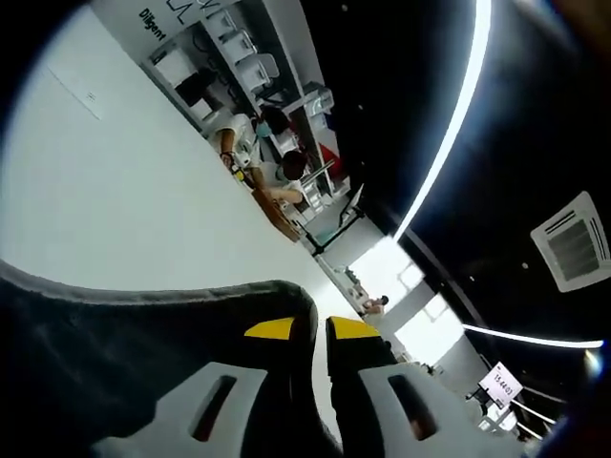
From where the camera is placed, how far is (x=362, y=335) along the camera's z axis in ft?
0.281

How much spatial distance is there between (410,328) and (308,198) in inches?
174.78

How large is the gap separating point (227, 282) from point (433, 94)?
2.483m

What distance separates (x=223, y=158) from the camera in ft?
2.911

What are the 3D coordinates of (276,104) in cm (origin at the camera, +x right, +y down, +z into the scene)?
(-47.5, -179.0, 247.7)

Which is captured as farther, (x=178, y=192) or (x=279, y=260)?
(x=279, y=260)

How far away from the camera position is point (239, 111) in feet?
7.486

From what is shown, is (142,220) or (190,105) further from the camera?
(190,105)

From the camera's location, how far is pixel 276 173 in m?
1.609

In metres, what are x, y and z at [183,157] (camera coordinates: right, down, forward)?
(-0.272, -0.154, 0.356)

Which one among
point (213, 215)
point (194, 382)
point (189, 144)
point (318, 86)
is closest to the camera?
point (194, 382)

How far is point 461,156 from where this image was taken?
74.62 inches

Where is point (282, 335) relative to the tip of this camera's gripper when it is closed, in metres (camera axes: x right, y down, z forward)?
(-0.010, -0.001, -0.040)

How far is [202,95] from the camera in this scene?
157.6 cm

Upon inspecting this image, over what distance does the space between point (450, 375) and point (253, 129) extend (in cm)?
731.8

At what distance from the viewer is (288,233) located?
43.24 inches

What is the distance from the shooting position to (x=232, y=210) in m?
0.467

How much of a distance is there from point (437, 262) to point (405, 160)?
2.879 meters

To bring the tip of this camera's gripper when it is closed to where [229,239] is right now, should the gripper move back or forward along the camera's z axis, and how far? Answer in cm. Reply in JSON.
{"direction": "forward", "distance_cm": 19.5}

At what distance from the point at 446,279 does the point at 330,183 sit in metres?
3.715

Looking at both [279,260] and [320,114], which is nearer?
[279,260]

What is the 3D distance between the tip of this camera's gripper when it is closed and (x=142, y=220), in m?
0.158

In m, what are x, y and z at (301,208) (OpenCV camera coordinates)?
(-0.184, -0.459, 4.464)

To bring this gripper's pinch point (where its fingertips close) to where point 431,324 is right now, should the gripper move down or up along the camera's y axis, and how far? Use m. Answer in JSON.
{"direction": "down", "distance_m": 2.667}

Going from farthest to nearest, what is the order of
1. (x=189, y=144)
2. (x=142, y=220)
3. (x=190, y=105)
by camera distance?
(x=190, y=105), (x=189, y=144), (x=142, y=220)

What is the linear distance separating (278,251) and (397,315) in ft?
17.569

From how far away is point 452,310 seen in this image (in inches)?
175.42
